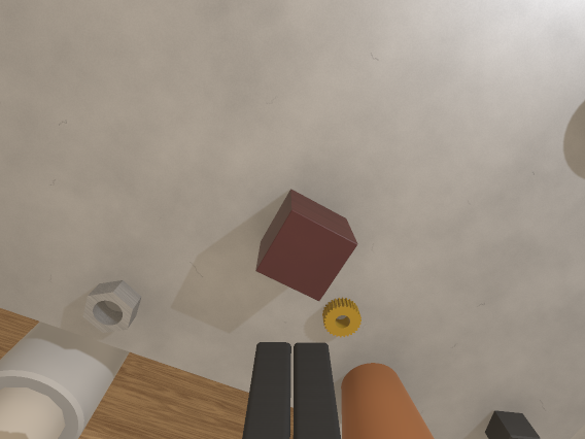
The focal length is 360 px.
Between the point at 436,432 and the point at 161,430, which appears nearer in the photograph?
the point at 436,432

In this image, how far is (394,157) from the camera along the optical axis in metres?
0.240

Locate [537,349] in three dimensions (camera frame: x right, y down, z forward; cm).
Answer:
(20.4, 10.9, 29.8)

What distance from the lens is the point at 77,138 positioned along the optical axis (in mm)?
233

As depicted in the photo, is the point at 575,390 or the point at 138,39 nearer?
the point at 138,39

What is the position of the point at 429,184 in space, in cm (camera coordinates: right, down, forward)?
(9.5, -2.4, 24.7)

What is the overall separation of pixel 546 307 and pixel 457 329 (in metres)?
0.071

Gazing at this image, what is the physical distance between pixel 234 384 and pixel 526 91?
12.13 inches

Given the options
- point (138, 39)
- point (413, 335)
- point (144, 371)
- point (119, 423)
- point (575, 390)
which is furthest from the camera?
point (144, 371)

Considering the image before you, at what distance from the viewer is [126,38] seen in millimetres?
213

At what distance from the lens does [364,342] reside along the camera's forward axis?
0.960 feet

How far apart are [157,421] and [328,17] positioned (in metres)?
0.678

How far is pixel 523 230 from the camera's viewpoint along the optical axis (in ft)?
0.854

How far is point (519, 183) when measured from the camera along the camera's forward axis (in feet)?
0.814

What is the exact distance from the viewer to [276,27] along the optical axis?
0.212 m

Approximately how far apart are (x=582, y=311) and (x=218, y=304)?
0.289 m

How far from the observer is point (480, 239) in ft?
0.860
